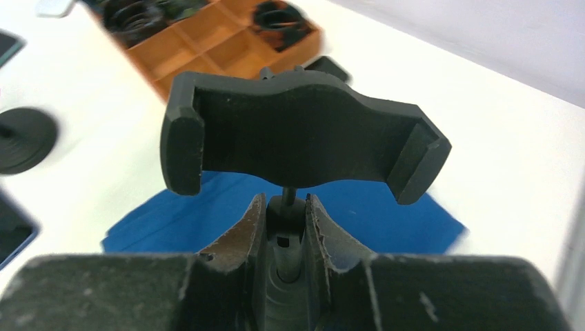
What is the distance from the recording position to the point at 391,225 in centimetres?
33.1

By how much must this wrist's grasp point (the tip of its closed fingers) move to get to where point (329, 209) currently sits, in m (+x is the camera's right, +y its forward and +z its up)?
(0.047, 0.202, -0.034)

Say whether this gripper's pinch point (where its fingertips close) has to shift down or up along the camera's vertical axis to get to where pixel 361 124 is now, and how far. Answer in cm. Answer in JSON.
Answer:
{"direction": "up", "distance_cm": 2.9}

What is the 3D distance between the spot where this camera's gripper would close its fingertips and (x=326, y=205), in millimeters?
211

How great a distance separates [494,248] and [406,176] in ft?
1.217

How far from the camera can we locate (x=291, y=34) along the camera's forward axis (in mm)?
444

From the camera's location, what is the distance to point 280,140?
0.084 metres

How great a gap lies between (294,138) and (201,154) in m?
0.027

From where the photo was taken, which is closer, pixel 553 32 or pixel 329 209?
pixel 329 209

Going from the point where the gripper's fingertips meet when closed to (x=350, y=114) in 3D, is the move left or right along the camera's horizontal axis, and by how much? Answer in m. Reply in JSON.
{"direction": "right", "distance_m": 0.018}

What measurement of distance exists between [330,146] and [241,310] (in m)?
0.050

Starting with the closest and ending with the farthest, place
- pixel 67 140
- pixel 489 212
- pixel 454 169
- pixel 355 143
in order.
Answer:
pixel 355 143 < pixel 489 212 < pixel 454 169 < pixel 67 140

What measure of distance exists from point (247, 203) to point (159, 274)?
328 millimetres

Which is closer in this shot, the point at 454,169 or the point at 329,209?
the point at 329,209

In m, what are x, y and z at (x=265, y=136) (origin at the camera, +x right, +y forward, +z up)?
(-0.007, 0.083, 0.008)

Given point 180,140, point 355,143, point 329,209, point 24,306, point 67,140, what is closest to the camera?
point 24,306

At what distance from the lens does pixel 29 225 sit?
0.390 meters

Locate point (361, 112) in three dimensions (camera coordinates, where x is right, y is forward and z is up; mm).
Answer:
(20, 84, 15)

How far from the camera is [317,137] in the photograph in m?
0.086

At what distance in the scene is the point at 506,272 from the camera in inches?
1.33

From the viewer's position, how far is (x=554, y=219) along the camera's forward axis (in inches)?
15.14

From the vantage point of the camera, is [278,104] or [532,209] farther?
[532,209]

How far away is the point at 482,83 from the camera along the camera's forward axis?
481mm

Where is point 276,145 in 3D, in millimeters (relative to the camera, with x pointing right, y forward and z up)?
(-4, 85, 6)

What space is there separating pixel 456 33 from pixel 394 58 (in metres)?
0.108

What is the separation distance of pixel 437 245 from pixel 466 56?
0.366 meters

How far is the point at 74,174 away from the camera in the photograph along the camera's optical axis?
1.404 feet
